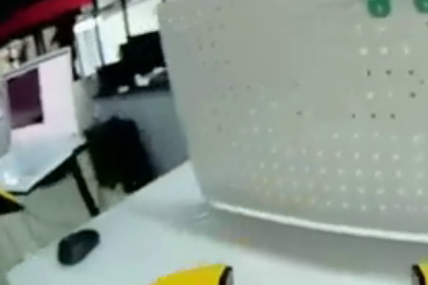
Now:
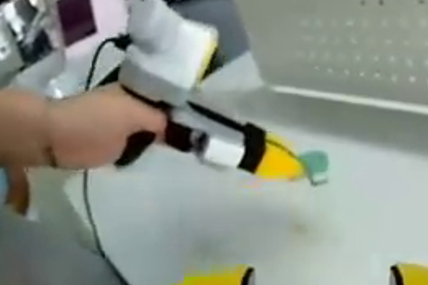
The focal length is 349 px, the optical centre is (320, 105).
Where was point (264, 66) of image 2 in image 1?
[205, 180]
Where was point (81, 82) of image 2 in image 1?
[26, 172]
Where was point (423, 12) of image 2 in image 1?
[359, 143]
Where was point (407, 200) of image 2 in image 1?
out of view
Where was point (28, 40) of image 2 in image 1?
out of view
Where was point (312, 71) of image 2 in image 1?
[252, 191]
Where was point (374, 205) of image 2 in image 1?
out of view
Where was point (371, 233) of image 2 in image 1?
out of view
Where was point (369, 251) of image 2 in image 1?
out of view
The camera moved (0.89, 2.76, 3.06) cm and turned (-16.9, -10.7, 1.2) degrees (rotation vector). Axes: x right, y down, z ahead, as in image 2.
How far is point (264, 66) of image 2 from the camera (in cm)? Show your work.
In image 1: (205, 180)
Lens distortion: too large to triangulate
Depth ≈ 60.2 cm
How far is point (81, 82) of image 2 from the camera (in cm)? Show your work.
In image 1: (26, 172)
Lens distortion: too large to triangulate
Depth ≈ 67.6 cm
